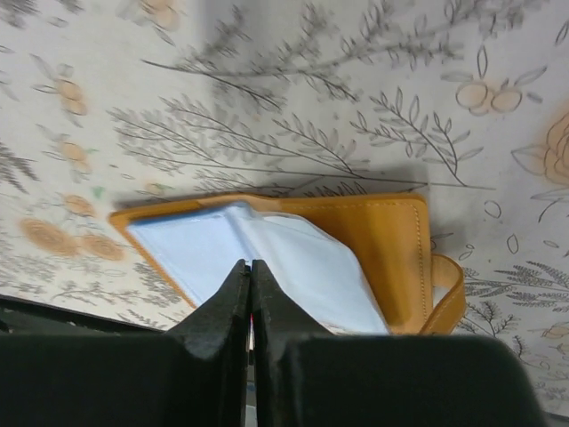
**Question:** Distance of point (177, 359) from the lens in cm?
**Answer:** Roughly 3.2cm.

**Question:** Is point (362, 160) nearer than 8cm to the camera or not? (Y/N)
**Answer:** N

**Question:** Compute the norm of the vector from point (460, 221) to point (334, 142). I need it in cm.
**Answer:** 6.6cm

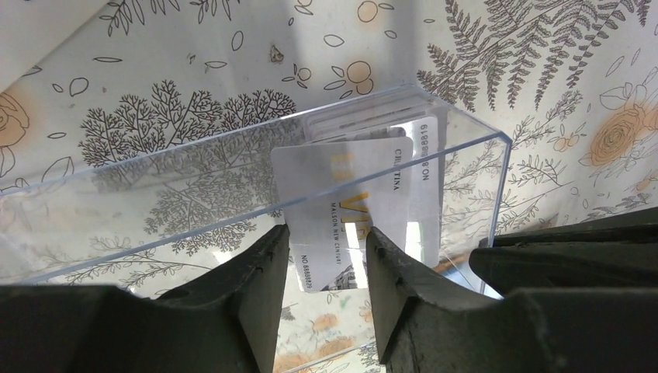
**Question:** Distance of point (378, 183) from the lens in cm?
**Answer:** Roughly 13.8cm.

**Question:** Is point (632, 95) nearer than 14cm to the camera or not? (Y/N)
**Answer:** N

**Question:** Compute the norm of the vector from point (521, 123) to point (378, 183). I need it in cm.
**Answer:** 11.2cm

